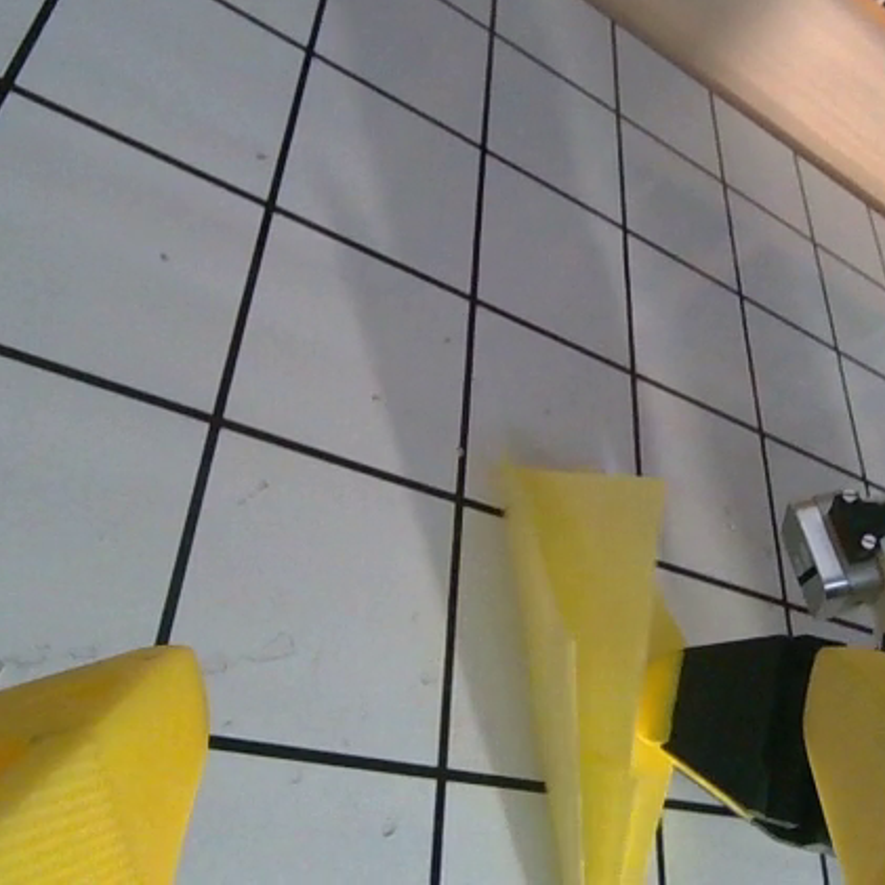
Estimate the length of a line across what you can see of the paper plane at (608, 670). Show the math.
Real size ≈ 5.4 cm
Opposite edges: (531, 680), (679, 662)
Size in the image = √((679 - 531)² + (680 - 662)²) = 149 px
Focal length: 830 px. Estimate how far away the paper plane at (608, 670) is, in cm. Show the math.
Distance from the camera = focal length × real size / size in the image = 830 × 5.4 / 149 = 30.1 cm
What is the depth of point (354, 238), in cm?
35.6
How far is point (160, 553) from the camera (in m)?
0.254
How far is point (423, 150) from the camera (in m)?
0.407
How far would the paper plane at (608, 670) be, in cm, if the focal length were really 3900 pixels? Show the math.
Distance from the camera = focal length × real size / size in the image = 3900 × 5.4 / 149 = 141.3 cm
